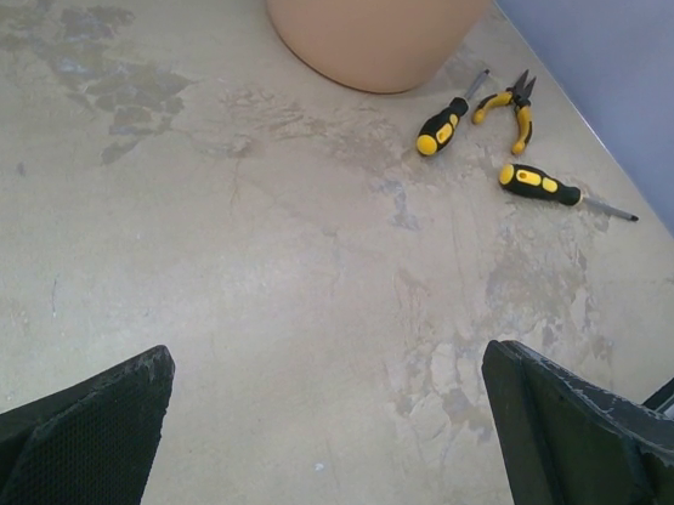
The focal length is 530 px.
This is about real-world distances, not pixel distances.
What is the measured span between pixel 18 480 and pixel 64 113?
394 mm

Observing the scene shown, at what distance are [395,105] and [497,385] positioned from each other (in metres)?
0.456

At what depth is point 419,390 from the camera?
39.9cm

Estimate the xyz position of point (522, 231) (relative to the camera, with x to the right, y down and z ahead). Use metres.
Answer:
(0.190, -0.022, 0.525)

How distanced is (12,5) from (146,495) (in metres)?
0.401

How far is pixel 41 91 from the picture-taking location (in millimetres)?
413

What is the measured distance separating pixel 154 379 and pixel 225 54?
43.0 cm

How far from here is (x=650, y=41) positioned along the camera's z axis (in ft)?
2.062

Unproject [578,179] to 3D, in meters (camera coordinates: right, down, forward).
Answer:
(0.285, -0.086, 0.603)

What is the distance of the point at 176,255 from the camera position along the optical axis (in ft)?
1.266

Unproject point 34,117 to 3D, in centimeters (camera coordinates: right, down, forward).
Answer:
(-22.4, -10.0, 40.0)

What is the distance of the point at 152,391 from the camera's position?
0.131 m

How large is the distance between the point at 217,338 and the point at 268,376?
0.044 meters

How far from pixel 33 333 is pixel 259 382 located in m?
0.143

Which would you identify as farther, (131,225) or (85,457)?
(131,225)

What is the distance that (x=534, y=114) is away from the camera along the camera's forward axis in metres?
0.636

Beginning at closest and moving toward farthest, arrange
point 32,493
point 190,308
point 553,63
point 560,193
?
point 32,493 < point 190,308 < point 560,193 < point 553,63

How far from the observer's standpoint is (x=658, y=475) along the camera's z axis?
0.217ft

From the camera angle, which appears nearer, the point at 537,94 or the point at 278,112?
the point at 278,112

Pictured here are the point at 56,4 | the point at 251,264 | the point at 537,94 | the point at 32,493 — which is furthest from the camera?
the point at 537,94

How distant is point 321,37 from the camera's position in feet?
1.559

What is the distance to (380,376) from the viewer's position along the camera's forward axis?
0.393m

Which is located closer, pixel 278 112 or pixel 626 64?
pixel 278 112
